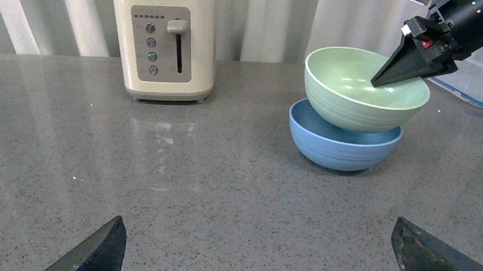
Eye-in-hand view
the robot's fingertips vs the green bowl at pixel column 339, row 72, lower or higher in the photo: lower
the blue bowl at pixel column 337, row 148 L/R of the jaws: right
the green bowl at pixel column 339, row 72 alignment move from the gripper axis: right: 5.7 in and down: 1.6 in
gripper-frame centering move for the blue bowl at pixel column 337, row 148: right: 4.4 in and down: 3.6 in
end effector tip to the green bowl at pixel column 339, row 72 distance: 15.0 in
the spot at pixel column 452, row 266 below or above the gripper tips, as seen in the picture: below
